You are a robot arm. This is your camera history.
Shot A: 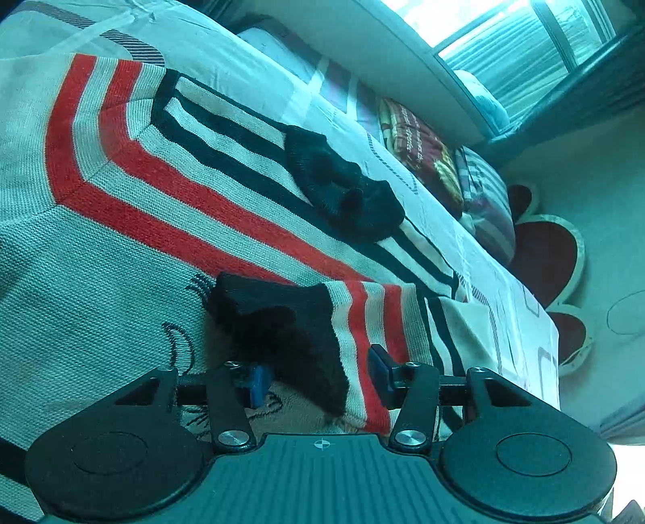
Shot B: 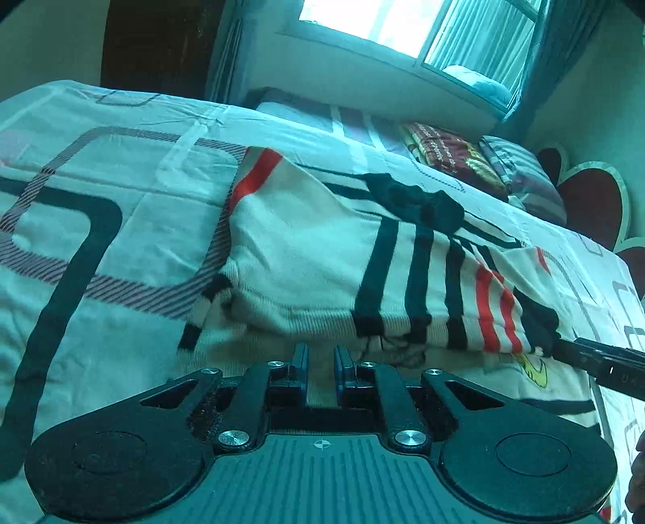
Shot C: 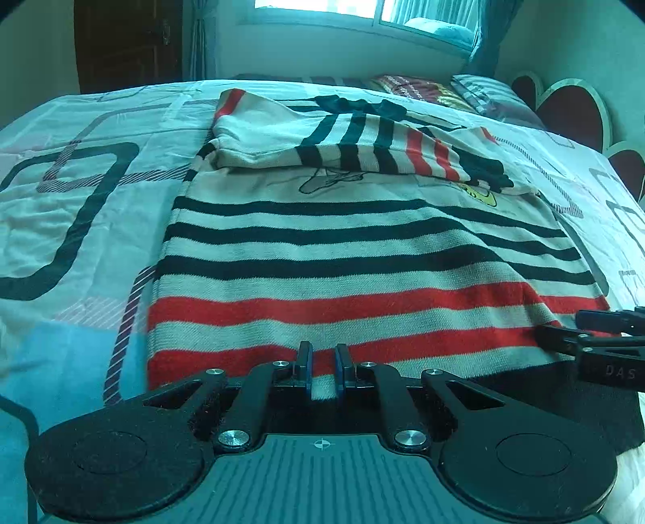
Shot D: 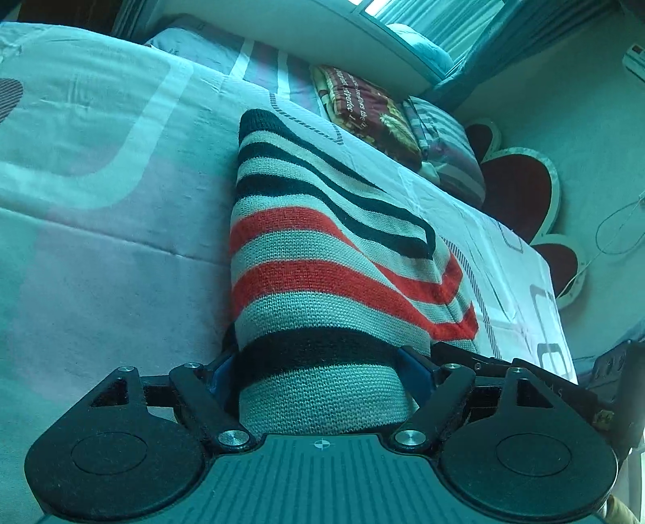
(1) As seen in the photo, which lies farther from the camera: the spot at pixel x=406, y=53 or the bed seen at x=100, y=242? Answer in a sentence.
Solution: Comparing the spot at pixel x=406, y=53 with the bed seen at x=100, y=242, the object at greater depth is the spot at pixel x=406, y=53.
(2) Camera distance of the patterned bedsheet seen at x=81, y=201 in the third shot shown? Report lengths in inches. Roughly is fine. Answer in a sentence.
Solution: The patterned bedsheet seen at x=81, y=201 in the third shot shown sits 9in from the camera.
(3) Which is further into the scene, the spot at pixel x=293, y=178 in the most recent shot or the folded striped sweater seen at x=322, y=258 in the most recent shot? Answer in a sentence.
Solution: Between the folded striped sweater seen at x=322, y=258 in the most recent shot and the spot at pixel x=293, y=178 in the most recent shot, the one that lies farther from the camera is the spot at pixel x=293, y=178 in the most recent shot.
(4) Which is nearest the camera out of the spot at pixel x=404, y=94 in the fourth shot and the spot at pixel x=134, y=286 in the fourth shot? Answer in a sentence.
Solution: Of the spot at pixel x=404, y=94 in the fourth shot and the spot at pixel x=134, y=286 in the fourth shot, the shallower in depth is the spot at pixel x=134, y=286 in the fourth shot.
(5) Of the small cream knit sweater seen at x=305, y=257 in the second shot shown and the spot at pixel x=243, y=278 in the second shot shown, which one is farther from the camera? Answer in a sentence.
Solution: Comparing the spot at pixel x=243, y=278 in the second shot shown with the small cream knit sweater seen at x=305, y=257 in the second shot shown, the object at greater depth is the small cream knit sweater seen at x=305, y=257 in the second shot shown.
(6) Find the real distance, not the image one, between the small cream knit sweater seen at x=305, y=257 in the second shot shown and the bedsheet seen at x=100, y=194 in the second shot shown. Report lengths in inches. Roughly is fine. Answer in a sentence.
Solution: As the crow flies, the small cream knit sweater seen at x=305, y=257 in the second shot shown to the bedsheet seen at x=100, y=194 in the second shot shown is 8in.
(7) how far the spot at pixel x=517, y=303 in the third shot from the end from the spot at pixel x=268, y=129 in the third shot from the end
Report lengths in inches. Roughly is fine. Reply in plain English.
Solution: Straight-line distance, the spot at pixel x=517, y=303 in the third shot from the end to the spot at pixel x=268, y=129 in the third shot from the end: 16in.
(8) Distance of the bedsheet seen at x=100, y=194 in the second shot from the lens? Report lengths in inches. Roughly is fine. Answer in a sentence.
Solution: The picture puts the bedsheet seen at x=100, y=194 in the second shot at a depth of 9in.
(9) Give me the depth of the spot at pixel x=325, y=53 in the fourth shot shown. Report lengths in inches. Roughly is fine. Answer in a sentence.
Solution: The z-distance from the camera to the spot at pixel x=325, y=53 in the fourth shot shown is 53in.
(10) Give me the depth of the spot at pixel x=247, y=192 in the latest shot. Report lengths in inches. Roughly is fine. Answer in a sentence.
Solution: The camera is separated from the spot at pixel x=247, y=192 in the latest shot by 7in.
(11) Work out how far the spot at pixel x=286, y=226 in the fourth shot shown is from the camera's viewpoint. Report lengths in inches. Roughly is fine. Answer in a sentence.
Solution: The z-distance from the camera to the spot at pixel x=286, y=226 in the fourth shot shown is 6in.
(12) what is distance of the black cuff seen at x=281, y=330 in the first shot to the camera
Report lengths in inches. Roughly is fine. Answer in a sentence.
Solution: Relative to the camera, the black cuff seen at x=281, y=330 in the first shot sits at a depth of 6in.
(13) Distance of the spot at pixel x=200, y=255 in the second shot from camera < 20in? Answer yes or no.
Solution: yes
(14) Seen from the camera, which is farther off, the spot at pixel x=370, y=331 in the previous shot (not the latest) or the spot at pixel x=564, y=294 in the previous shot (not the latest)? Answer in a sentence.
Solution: Comparing the spot at pixel x=564, y=294 in the previous shot (not the latest) and the spot at pixel x=370, y=331 in the previous shot (not the latest), the more distant object is the spot at pixel x=564, y=294 in the previous shot (not the latest).
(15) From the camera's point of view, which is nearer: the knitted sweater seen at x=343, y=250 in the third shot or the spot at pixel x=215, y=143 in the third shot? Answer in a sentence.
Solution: Of the spot at pixel x=215, y=143 in the third shot and the knitted sweater seen at x=343, y=250 in the third shot, the one nearer the lens is the knitted sweater seen at x=343, y=250 in the third shot.
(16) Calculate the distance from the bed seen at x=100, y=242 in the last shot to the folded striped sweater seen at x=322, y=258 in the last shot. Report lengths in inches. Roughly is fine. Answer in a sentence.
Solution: Measured point to point, the bed seen at x=100, y=242 in the last shot and the folded striped sweater seen at x=322, y=258 in the last shot are 5in apart.
